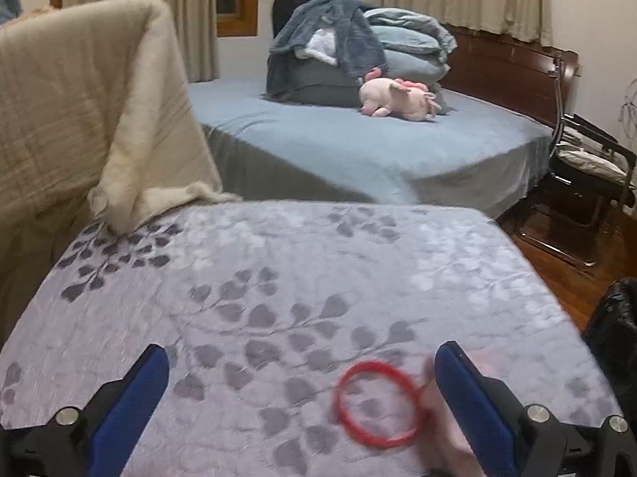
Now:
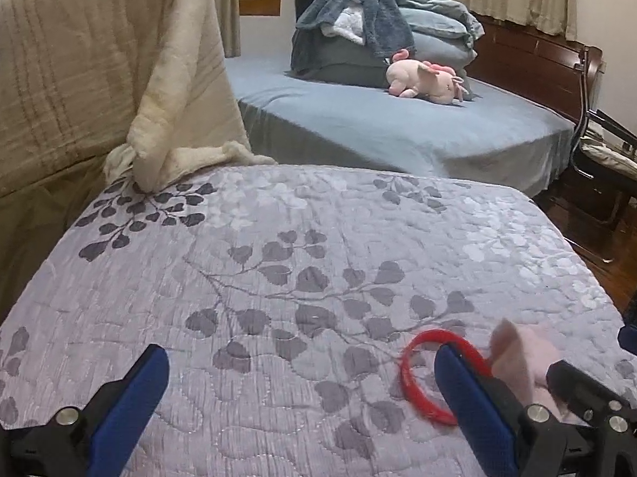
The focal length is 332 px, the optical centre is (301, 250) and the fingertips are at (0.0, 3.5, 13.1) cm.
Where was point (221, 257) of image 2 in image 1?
[183, 297]
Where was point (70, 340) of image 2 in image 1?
[56, 373]
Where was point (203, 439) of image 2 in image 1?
[165, 456]
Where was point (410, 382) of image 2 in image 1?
[345, 409]
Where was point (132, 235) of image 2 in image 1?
[107, 277]
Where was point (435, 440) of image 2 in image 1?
[365, 461]
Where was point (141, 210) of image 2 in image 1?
[115, 251]
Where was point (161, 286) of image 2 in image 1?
[131, 325]
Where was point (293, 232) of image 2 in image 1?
[249, 271]
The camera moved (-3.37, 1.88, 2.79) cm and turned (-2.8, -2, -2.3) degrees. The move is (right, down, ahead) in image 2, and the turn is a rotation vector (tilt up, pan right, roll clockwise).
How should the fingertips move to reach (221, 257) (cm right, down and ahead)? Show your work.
Same point in image 1: (183, 297)
Lens distortion: too large to triangulate
Depth ≈ 26.8 cm
Right of the camera ≈ -6.6 cm
Down from the camera ≈ 0.5 cm
From the fingertips = (right, down, depth) - fingertips = (-6.6, 0.5, 26.8) - (0.0, 3.5, 13.1) = (-6.6, -3.0, 13.7) cm
Is that point where the fingertips would close? no
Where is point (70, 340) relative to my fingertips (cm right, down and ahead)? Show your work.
Same point in image 1: (56, 373)
Lens distortion: too large to triangulate
Depth ≈ 18.5 cm
Right of the camera ≈ -16.2 cm
Down from the camera ≈ 6.3 cm
From the fingertips = (right, down, depth) - fingertips = (-16.2, 6.3, 18.5) - (0.0, 3.5, 13.1) = (-16.2, 2.8, 5.4) cm
Is that point where the fingertips would close? no
